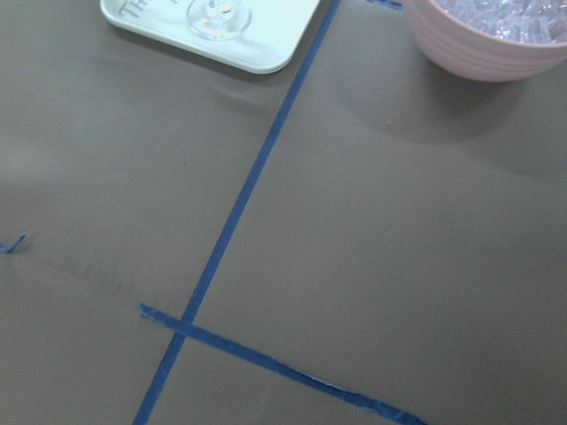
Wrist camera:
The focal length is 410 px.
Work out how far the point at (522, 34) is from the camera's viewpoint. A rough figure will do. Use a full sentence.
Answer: The camera depth at the point at (522, 34) is 37 centimetres.
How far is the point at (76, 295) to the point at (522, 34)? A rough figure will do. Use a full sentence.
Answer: Going straight from the point at (76, 295) to the point at (522, 34) covers 45 centimetres.
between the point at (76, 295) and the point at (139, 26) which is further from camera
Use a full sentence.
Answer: Between the point at (76, 295) and the point at (139, 26), the one lying at greater depth is the point at (139, 26).
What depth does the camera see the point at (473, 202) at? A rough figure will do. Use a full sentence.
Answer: The camera is separated from the point at (473, 202) by 38 centimetres.
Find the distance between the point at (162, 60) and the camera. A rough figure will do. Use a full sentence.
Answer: The camera is separated from the point at (162, 60) by 43 centimetres.
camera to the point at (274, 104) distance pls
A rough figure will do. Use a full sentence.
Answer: Seen from the camera, the point at (274, 104) lies at a depth of 41 centimetres.
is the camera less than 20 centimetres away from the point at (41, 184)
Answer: no
